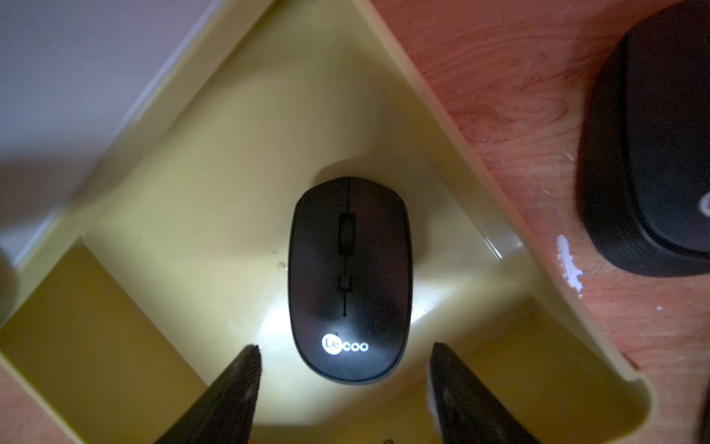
**Question:** Find the distance between the black mouse at (350, 280) and the camera.
**Answer:** 4.2 inches

**Question:** How far would I have to move to get from the black mouse at (350, 280) to pixel (569, 205) in a straight line?
**Answer:** 4.3 inches

**Question:** Where along the depth axis is pixel (442, 239), counting from the camera?
**Answer:** 5.1 inches

**Question:** Estimate depth: the pulled-out yellow drawer at (183, 237).
**Answer:** 5.9 inches

**Question:** Compared to pixel (137, 109), how much farther from the lens is pixel (601, 66)?
**Answer:** 1.6 inches

**Question:** Which is more close to camera, pixel (569, 205) or pixel (178, 207)?
**Answer:** pixel (569, 205)

**Question:** What's the z-distance of pixel (320, 104) from the camera?
**Answer:** 5.0 inches

